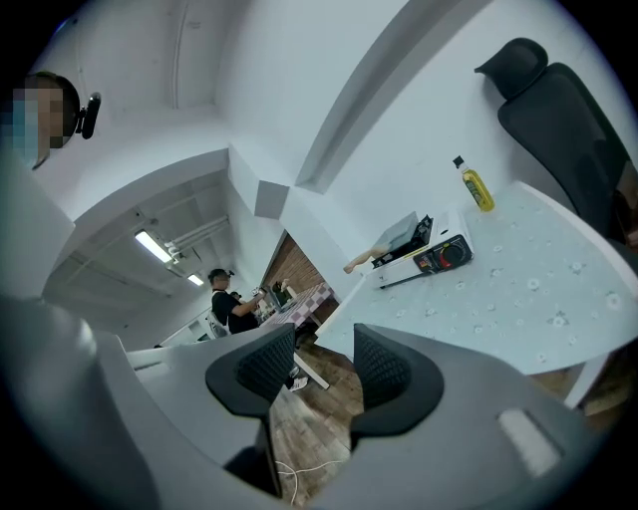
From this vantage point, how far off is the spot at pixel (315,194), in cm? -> About 96.2 centimetres.
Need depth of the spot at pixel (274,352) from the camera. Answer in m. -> About 0.086 metres.
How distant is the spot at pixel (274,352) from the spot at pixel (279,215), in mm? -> About 1177 millimetres.
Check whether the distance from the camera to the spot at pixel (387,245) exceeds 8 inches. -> Yes.
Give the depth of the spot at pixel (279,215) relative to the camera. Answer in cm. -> About 116.8 centimetres.
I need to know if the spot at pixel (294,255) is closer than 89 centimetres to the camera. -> No.
